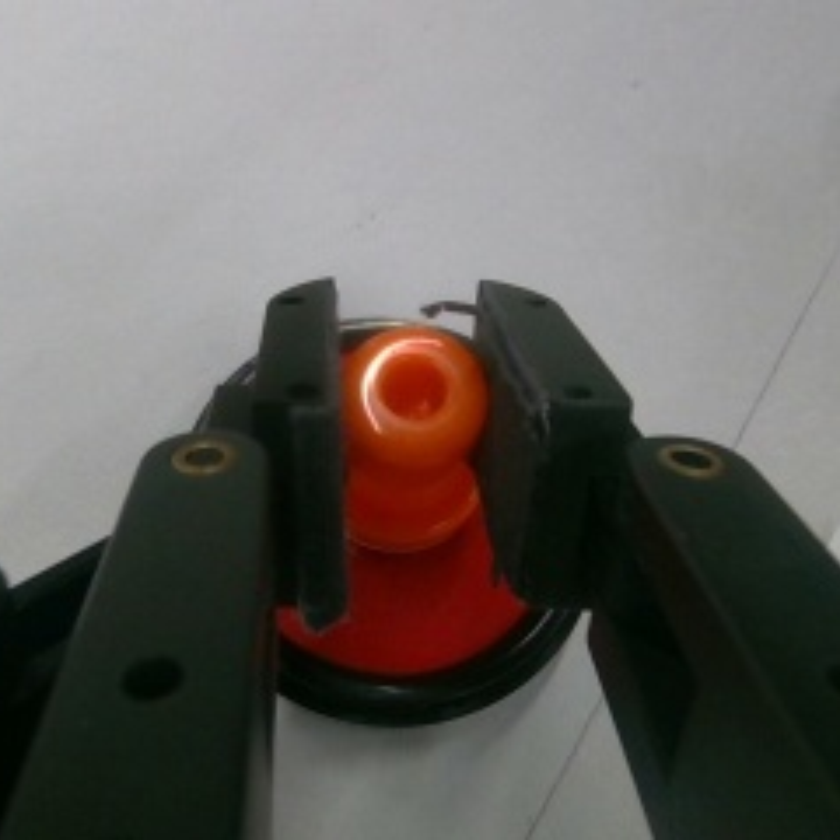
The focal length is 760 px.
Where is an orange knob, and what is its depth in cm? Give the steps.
Position in the image: (411, 376)
Opposite edges: (414, 327), (414, 547)
Size in pixels = 547 - 327 = 220 px
Real size ~ 3.1 cm
Distance = focal length * real size / size in pixels = 760 * 3.1 / 220 = 10.7 cm
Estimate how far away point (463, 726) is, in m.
0.120
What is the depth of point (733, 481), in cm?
7.1
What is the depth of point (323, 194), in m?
0.164
